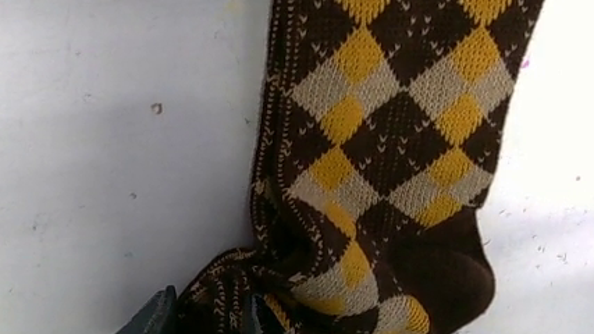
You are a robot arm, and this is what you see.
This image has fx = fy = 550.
Along the gripper's pointing direction, how far is the fingertip plane from the sock?
Approximately 0.052 m.

pointing line of jaws within 0.03 m of the sock
No.

